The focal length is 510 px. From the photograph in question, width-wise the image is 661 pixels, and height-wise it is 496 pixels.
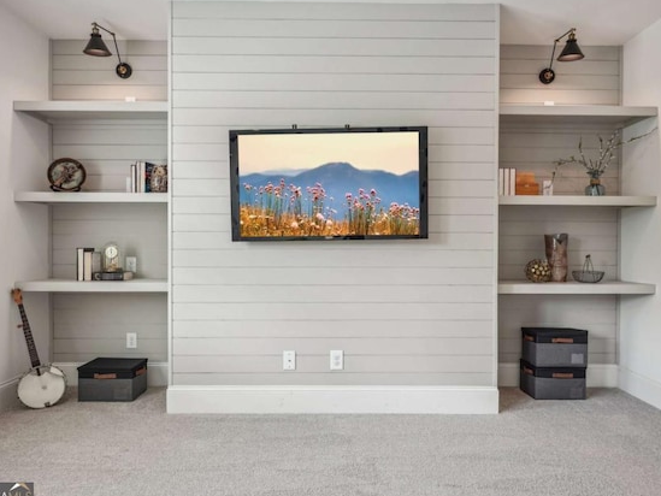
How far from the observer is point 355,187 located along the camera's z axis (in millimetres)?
3244

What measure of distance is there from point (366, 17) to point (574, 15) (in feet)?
4.62

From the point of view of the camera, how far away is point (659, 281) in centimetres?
349

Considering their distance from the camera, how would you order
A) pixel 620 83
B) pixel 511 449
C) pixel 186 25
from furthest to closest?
pixel 620 83
pixel 186 25
pixel 511 449

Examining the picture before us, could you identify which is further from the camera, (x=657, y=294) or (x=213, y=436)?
(x=657, y=294)

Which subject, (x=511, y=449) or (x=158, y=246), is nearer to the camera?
(x=511, y=449)

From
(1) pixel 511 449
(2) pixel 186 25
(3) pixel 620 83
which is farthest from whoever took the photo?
(3) pixel 620 83

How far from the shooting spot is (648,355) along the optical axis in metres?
3.58

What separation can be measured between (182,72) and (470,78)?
1879 mm

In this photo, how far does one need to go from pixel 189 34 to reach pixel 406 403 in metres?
2.79

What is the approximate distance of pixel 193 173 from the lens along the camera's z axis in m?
3.34

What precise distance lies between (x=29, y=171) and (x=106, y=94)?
31.8 inches

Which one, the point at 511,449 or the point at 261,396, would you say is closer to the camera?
the point at 511,449

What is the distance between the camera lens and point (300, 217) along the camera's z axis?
3.27 m

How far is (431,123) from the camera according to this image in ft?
10.9

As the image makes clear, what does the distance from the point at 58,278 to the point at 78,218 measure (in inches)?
19.0

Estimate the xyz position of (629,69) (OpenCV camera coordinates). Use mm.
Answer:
(2282, -1366, 3822)

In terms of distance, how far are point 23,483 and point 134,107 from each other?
7.70 ft

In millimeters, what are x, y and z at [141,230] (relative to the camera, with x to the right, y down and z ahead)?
(-1457, -134, 3940)

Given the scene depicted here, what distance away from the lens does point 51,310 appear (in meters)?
3.95

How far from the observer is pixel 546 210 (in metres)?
3.93

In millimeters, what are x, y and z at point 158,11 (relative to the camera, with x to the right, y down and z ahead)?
(-1149, -1581, 3418)

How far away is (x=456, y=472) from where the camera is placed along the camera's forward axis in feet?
8.10
